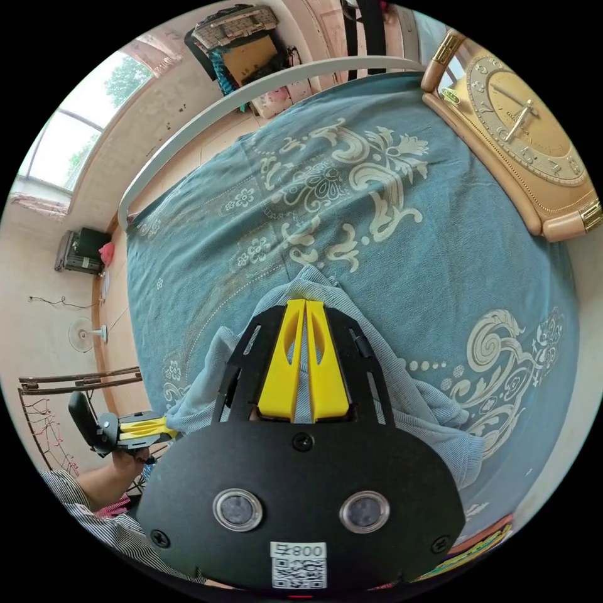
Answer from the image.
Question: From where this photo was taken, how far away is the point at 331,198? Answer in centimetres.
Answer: Looking through the camera, the point at 331,198 is about 25.9 centimetres away.

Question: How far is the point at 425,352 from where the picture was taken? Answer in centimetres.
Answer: The point at 425,352 appears at a camera distance of 21.0 centimetres.

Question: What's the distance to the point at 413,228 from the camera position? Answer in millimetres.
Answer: From the lens, the point at 413,228 is about 221 millimetres away.

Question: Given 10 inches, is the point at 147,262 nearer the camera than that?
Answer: no

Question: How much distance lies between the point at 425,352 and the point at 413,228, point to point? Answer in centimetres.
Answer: From the point at 425,352 to the point at 413,228 it is 18.3 centimetres.

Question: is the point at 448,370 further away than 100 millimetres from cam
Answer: yes

